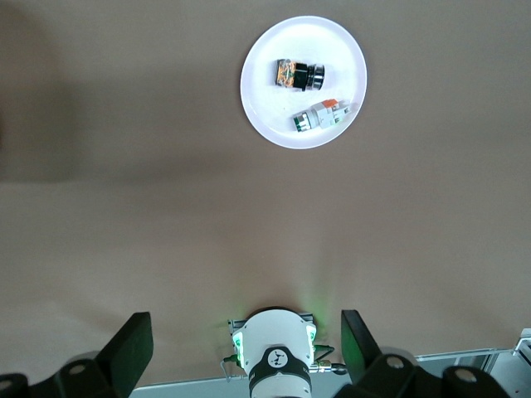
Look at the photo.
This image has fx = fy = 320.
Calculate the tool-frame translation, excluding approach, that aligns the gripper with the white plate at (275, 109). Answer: Right by 2.7 cm; up by 15.8 cm.
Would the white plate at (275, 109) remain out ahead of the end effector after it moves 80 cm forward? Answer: Nope.
